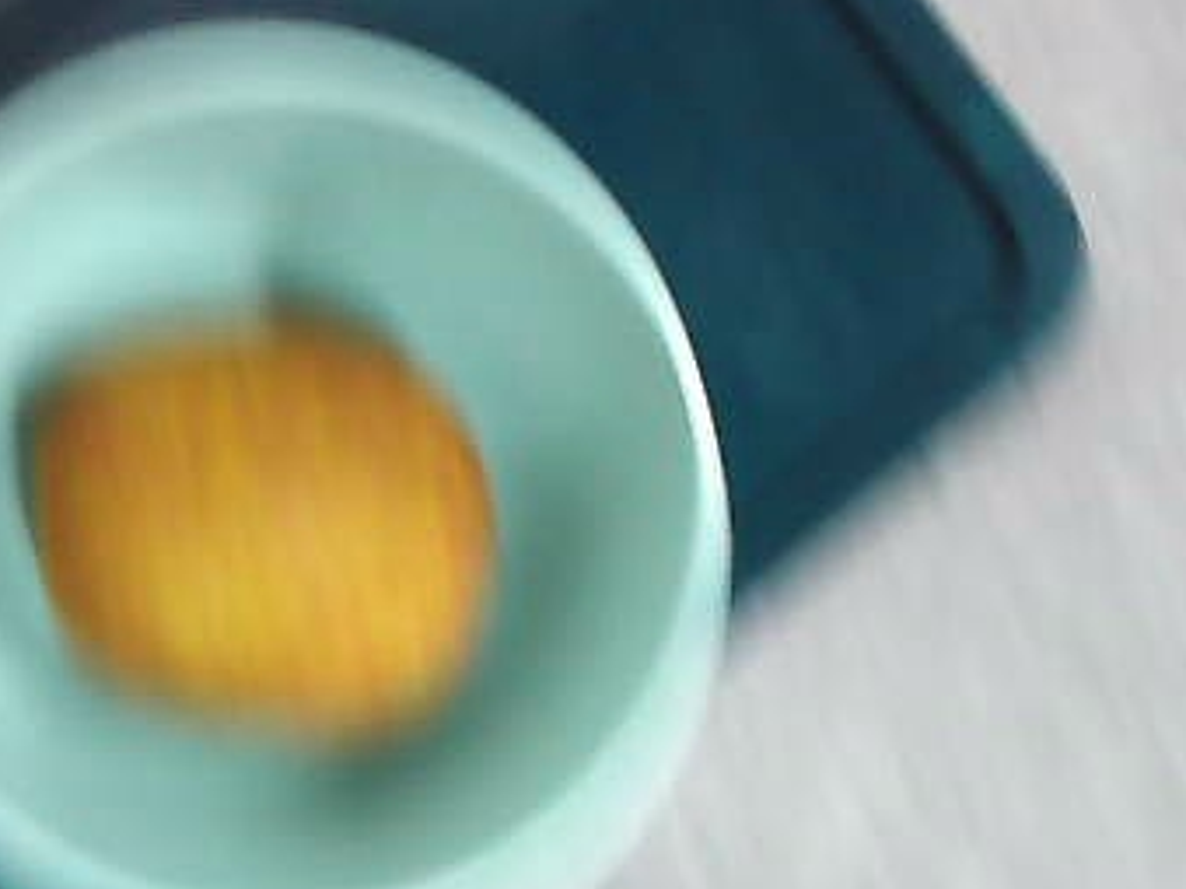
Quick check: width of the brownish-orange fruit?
2.6 inches.
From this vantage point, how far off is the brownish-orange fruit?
8.9 inches.
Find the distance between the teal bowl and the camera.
9.4 inches.
